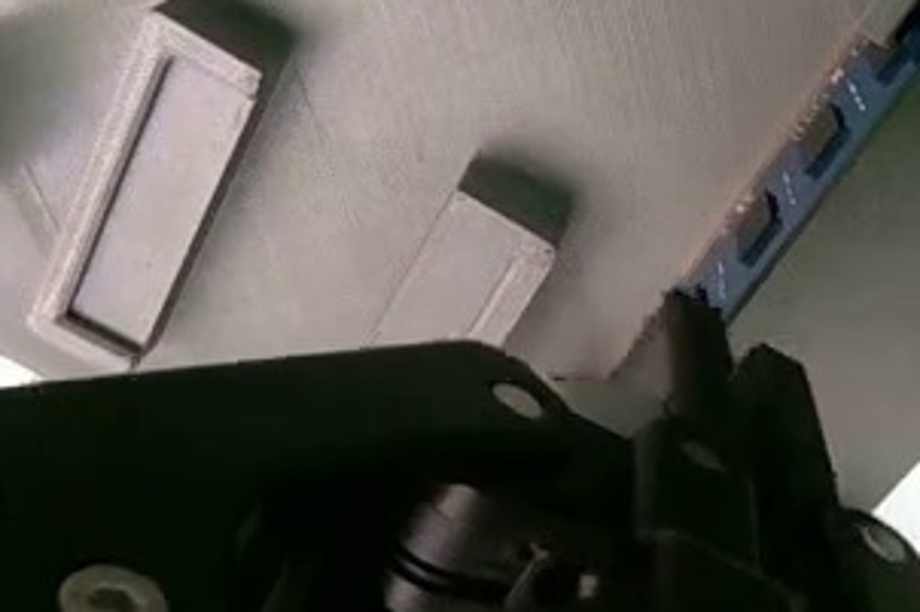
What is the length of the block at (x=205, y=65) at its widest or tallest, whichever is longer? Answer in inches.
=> 2.3 inches.
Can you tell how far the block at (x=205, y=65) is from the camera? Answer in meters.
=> 0.164 meters.
